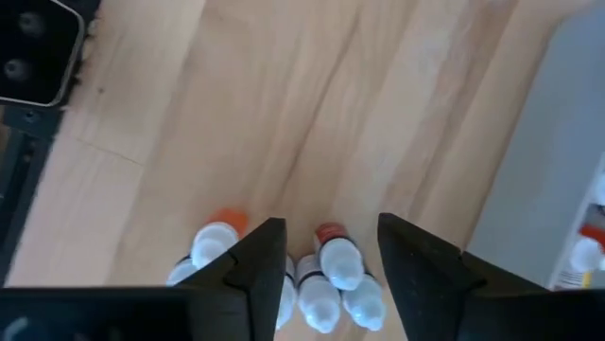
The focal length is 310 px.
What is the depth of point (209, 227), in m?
0.124
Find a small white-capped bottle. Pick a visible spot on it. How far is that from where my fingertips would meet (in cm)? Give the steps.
Where the fingertips would meet: at (334, 224), depth ≈ 10.9 cm
Small white-capped bottle: at (318, 293), depth ≈ 12.2 cm
Ahead = object depth − fingertip depth = 12.2 − 10.9 = 1.3 cm
Right of the fingertips ≈ -0.5 cm
Down from the fingertips ≈ 3.0 cm
Distance = √(ahead² + right² + down²) = √(1.3² + (-0.5)² + 3.0²) = 3.3 cm
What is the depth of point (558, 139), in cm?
12.5
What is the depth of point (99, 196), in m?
0.151
